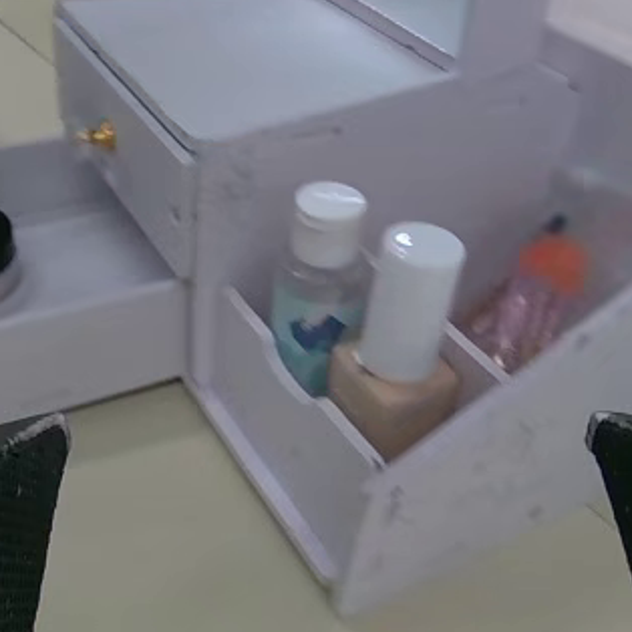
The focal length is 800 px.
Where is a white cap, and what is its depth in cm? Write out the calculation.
Position in the image: (411, 296)
Edge pixels: (392, 382), (429, 225)
Apparent size = sqrt((429 - 392)^2 + (382 - 225)^2) = 161 px
Actual size ≈ 4.7 cm
Depth = focal length * actual size / apparent size = 800 * 4.7 / 161 = 23.4 cm
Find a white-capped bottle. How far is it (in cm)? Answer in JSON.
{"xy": [393, 383], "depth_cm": 24.1}
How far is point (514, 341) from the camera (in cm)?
33.3
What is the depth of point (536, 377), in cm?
22.1
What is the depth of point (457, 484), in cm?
23.7
